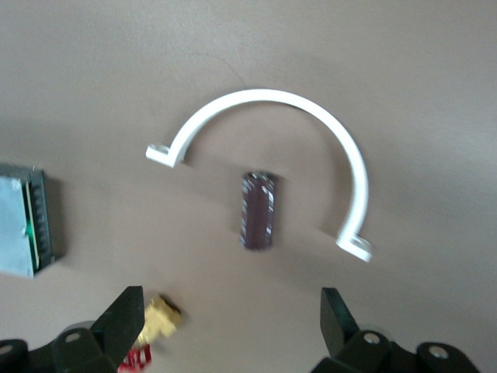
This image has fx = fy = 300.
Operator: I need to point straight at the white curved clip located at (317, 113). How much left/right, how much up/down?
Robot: right by 2 in, up by 4 in
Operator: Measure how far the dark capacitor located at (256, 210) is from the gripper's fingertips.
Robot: 4 in
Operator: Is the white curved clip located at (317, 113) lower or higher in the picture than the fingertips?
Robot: higher
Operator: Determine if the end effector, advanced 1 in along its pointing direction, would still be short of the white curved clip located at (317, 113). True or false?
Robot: true
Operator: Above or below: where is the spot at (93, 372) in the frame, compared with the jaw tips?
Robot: below
